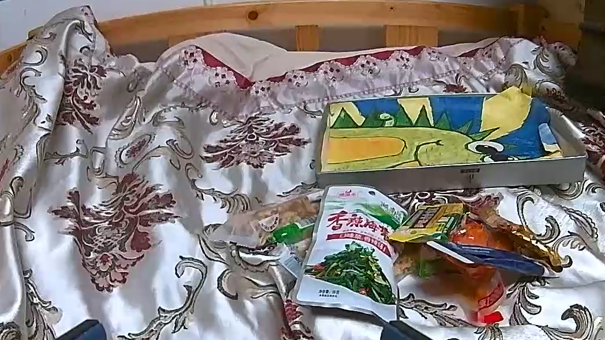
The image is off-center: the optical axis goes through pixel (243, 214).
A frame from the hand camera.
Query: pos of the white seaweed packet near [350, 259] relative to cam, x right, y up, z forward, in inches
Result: (3.5, -1.2, 13.9)
